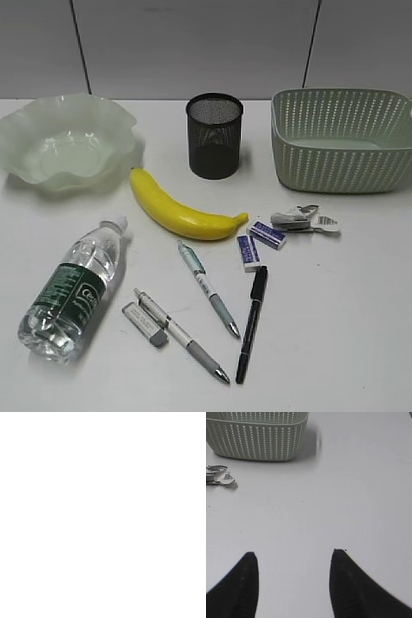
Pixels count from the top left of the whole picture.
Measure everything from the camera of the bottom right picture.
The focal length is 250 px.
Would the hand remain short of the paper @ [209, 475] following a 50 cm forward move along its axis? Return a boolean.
False
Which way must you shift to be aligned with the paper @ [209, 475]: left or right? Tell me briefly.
Relative to the gripper, the paper @ [209, 475] is on the left.
